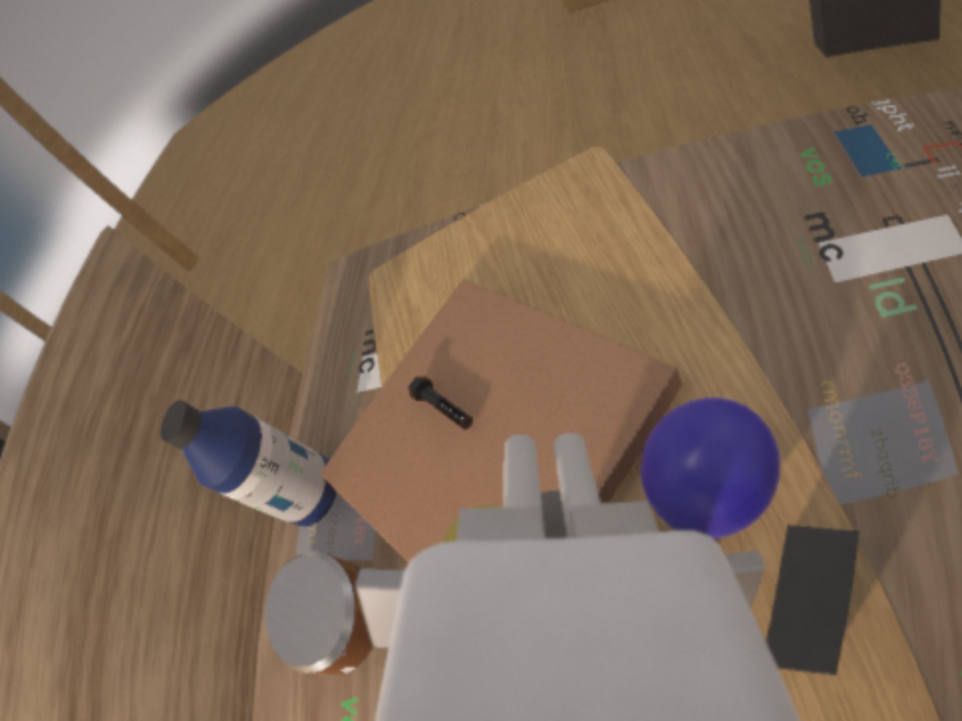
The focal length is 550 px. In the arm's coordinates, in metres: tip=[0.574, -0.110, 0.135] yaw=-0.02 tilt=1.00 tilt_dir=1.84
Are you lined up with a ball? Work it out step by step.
Ball: at (710, 467)
Going straight down, the gripper lands at: (641, 535)
Error right in the image ~ 0.048 m
Error up in the image ~ 0.009 m
Image right, in the arm's axes = (cos(yaw), sin(yaw)) = (cos(-0.02), sin(-0.02)) = (1.000, -0.020)
Image up, in the arm's axes = (-sin(yaw), cos(yaw)) = (0.020, 1.000)
Move = error right * image right + error up * image up = 0.048 * (1.000, -0.020) + 0.009 * (0.020, 1.000) = (0.048, 0.008) m
New position = tip + move = (0.574, -0.110) + (0.048, 0.008) = (0.622, -0.102) m
Distance to move = sqrt(0.048**2 + 0.008**2) = 0.049 m
Lined up (within 0.02 m)? 0.049 >= 0.02, so no
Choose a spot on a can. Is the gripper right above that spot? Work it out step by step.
Can: at (317, 616)
Going straight down, the gripper lands at: (641, 535)
Error right in the image ~ -0.203 m
Error up in the image ~ -0.042 m
Image right, in the arm's axes = (cos(yaw), sin(yaw)) = (cos(-0.02), sin(-0.02)) = (1.000, -0.020)
Image up, in the arm's axes = (-sin(yaw), cos(yaw)) = (0.020, 1.000)
Move = error right * image right + error up * image up = -0.203 * (1.000, -0.020) + (-0.042) * (0.020, 1.000) = (-0.204, -0.038) m
New position = tip + move = (0.574, -0.110) + (-0.204, -0.038) = (0.370, -0.148) m
Distance to move = sqrt((-0.204)**2 + (-0.038)**2) = 0.208 m
Lined up (within 0.02 m)? 0.208 >= 0.02, so no
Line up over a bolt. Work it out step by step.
Bolt: at (438, 402)
Going straight down, the gripper lands at: (641, 535)
Error right in the image ~ -0.114 m
Error up in the image ~ 0.097 m
Image right, in the arm's axes = (cos(yaw), sin(yaw)) = (cos(-0.02), sin(-0.02)) = (1.000, -0.020)
Image up, in the arm's axes = (-sin(yaw), cos(yaw)) = (0.020, 1.000)
Move = error right * image right + error up * image up = -0.114 * (1.000, -0.020) + 0.097 * (0.020, 1.000) = (-0.112, 0.099) m
New position = tip + move = (0.574, -0.110) + (-0.112, 0.099) = (0.462, -0.011) m
Distance to move = sqrt((-0.112)**2 + 0.099**2) = 0.149 m
Lined up to begin with (within 0.02 m)? 0.149 >= 0.02, so no
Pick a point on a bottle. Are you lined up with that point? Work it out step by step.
Bottle: at (251, 461)
Going straight down, the gripper lands at: (641, 535)
Error right in the image ~ -0.229 m
Error up in the image ~ 0.052 m
Image right, in the arm's axes = (cos(yaw), sin(yaw)) = (cos(-0.02), sin(-0.02)) = (1.000, -0.020)
Image up, in the arm's axes = (-sin(yaw), cos(yaw)) = (0.020, 1.000)
Move = error right * image right + error up * image up = -0.229 * (1.000, -0.020) + 0.052 * (0.020, 1.000) = (-0.228, 0.057) m
New position = tip + move = (0.574, -0.110) + (-0.228, 0.057) = (0.346, -0.053) m
Distance to move = sqrt((-0.228)**2 + 0.057**2) = 0.235 m
Lined up (within 0.02 m)? 0.235 >= 0.02, so no
